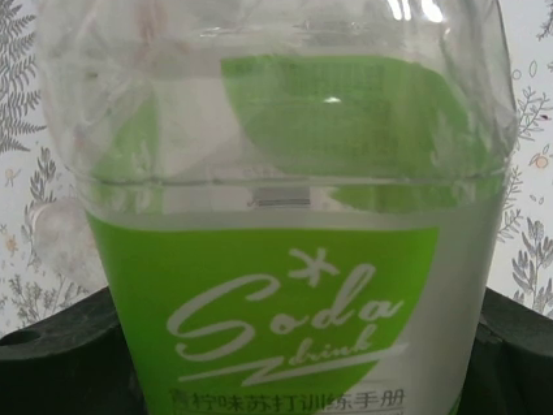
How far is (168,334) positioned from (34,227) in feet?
1.456

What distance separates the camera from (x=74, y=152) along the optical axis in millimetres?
449

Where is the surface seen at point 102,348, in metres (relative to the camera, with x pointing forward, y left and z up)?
(0.073, 0.024, -0.019)

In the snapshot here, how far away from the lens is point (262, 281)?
0.199 ft

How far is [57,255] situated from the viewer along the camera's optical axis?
455mm

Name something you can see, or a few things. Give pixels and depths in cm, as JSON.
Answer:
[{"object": "green bottle", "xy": [299, 256], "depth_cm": 5.9}]

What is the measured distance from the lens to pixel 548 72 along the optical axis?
0.333 metres

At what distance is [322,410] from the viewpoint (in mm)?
70

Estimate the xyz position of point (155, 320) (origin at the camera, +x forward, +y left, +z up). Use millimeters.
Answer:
(67, 15, -14)

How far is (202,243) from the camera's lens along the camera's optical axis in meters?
0.060

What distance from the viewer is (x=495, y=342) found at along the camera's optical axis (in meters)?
0.072

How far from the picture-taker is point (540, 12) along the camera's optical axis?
33.4 cm

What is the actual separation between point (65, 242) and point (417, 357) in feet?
1.424

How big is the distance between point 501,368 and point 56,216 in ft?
1.464

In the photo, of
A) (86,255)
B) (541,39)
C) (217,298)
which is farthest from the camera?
(86,255)

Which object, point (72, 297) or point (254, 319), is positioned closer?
point (254, 319)

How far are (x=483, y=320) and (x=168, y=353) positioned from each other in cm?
5.2

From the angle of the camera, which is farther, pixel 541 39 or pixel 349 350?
pixel 541 39
